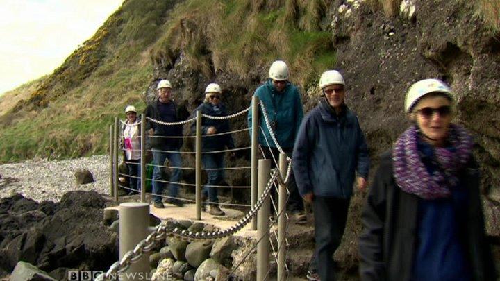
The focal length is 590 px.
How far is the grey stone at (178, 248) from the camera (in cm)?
709.0
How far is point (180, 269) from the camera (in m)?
6.938
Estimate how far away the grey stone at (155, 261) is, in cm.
750.8
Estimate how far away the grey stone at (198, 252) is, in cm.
681.2
